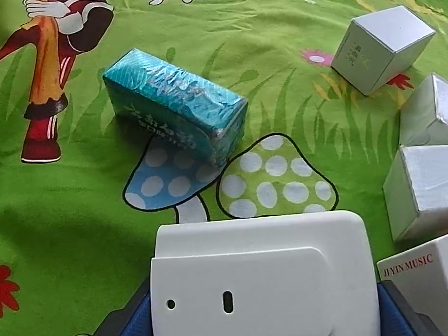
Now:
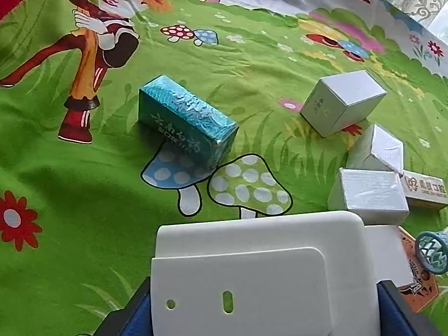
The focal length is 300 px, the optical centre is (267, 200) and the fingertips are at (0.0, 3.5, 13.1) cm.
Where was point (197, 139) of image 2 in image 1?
[189, 132]
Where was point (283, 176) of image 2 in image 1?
[320, 160]
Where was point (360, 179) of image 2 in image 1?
[431, 161]
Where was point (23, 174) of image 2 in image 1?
out of view
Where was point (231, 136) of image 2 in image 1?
[239, 116]
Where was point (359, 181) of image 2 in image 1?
[430, 164]
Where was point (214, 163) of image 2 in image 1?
[221, 158]
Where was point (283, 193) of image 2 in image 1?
[323, 185]
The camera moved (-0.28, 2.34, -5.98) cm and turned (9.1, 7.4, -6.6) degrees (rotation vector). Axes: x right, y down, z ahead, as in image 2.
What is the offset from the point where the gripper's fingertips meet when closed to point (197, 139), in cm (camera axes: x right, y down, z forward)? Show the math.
In image 1: (189, 132)
Lens distortion: small
With the camera's turn undone = (189, 132) rotated by (-9.1, -7.4, 6.6) degrees = (154, 168)
Disparity in x = 154 - 197 = -43 px
Pixels from centre = 154 - 267 = -113 px
Depth = (focal length * move right - pixels from centre * move ahead) / disparity = (300 * (-0.28) - (-113) * (-5.98)) / (-43) = (-84 - 675.74) / (-43) = -759.74 / (-43) = 17.7 cm
Right of the camera ≈ -4.3 cm
Down from the camera ≈ -3.7 cm
Offset = (right, down, depth) - fingertips = (-4.3, -3.7, 17.7) - (0.0, 3.5, 13.1) = (-4.3, -7.2, 4.6) cm
If I closed now, would that point be between the fingertips? no
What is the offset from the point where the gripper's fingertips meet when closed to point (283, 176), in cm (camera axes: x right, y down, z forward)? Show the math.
In image 1: (320, 160)
Lens distortion: small
With the camera's turn undone = (320, 160) rotated by (-9.1, -7.4, 6.6) degrees = (282, 212)
Disparity in y = 212 - 176 = 36 px
Pixels from centre = 212 - 200 = 12 px
Depth = (focal length * move down - pixels from centre * move ahead) / disparity = (300 * 2.34 - 12 * (-5.98)) / 36 = (702 - (-71.76)) / 36 = 773.76 / 36 = 21.5 cm
Right of the camera = (x - centre x) * depth / focal length = (283 - 267) * 21.5 / 300 = 1.1 cm
Down from the camera = (y - centre y) * depth / focal length = (176 - 200) * 21.5 / 300 = -1.7 cm
Offset = (right, down, depth) - fingertips = (1.1, -1.7, 21.5) - (0.0, 3.5, 13.1) = (1.1, -5.2, 8.4) cm
If I closed now, would that point be between the fingertips? no
